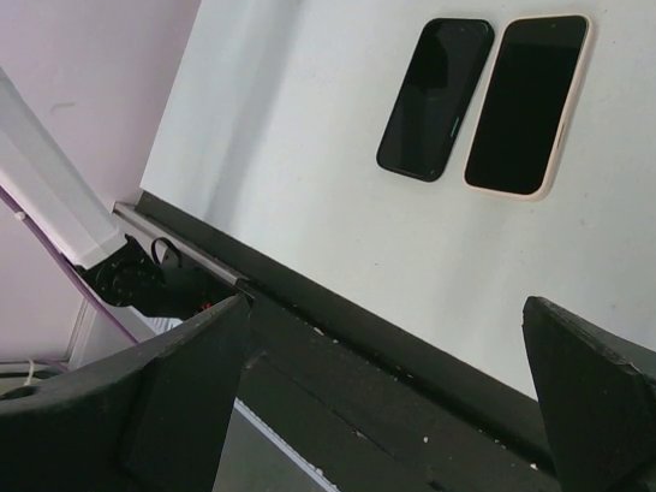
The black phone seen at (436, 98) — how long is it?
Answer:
approximately 14.9 cm
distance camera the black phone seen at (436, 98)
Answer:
approximately 42.4 cm
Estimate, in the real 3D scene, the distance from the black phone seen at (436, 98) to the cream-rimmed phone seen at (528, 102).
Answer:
approximately 8.8 cm
